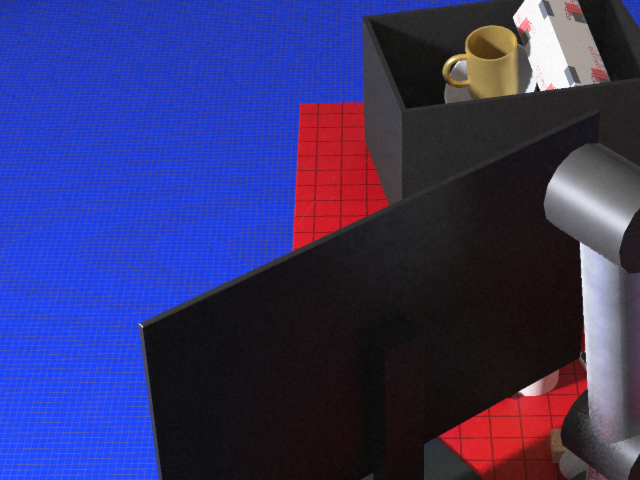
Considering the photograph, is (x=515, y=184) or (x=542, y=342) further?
(x=542, y=342)

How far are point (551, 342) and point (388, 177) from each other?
0.497 metres

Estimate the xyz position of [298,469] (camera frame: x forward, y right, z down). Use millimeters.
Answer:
(1874, -24, 253)

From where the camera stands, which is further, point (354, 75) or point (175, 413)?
point (354, 75)

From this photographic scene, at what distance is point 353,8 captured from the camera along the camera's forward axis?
4737mm

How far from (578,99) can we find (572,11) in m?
0.179

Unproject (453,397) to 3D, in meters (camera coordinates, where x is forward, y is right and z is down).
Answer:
(1.985, 0.156, 0.184)

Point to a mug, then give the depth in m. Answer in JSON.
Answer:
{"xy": [488, 63], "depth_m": 2.408}

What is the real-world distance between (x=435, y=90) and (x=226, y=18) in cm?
221.0

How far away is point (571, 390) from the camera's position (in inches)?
85.39

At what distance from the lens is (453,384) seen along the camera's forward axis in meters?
1.972

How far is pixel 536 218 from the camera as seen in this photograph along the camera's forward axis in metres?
1.909

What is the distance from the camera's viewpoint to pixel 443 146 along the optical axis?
91.95 inches

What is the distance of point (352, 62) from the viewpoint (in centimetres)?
451.5

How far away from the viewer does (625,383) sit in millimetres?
1791

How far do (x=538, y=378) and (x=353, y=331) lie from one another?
1.168ft

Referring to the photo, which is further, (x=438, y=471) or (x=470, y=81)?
(x=470, y=81)

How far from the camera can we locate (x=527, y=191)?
187.4 centimetres
